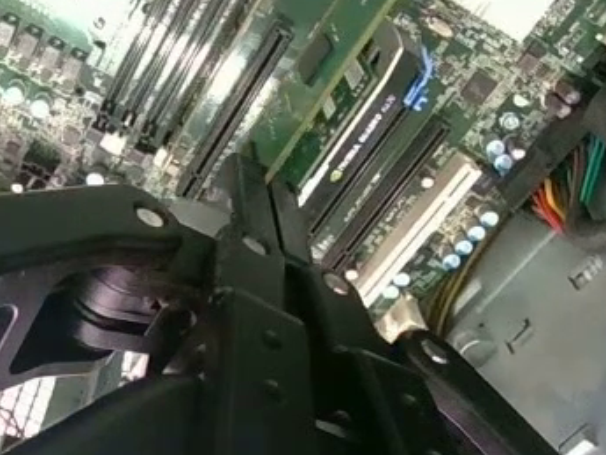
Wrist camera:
**Question:** What distance separates the surface at (113, 276) from the surface at (471, 30)?
**Answer:** Straight line: 9.1 inches.

**Question:** Find the real distance, not the image one, between the surface at (425, 194) and the surface at (181, 67).
**Answer:** approx 4.9 inches

**Question:** what depth is the surface at (466, 218) at
**Answer:** The camera is 13.5 inches from the surface at (466, 218).

**Question:** Which has the larger depth value, the surface at (113, 276) or the surface at (471, 30)?
**Answer:** The surface at (471, 30) lies farther out.

**Question:** If I drew a straight line from the surface at (545, 390) to the surface at (466, 218), how long would it be?
**Answer:** Around 3.6 inches, point to point.

**Question:** In terms of distance to the camera, which is greater: the surface at (425, 194) or the surface at (545, 390)?
**Answer:** The surface at (425, 194).

**Question:** i need the depth for the surface at (164, 41)
**Answer:** About 11.3 inches.

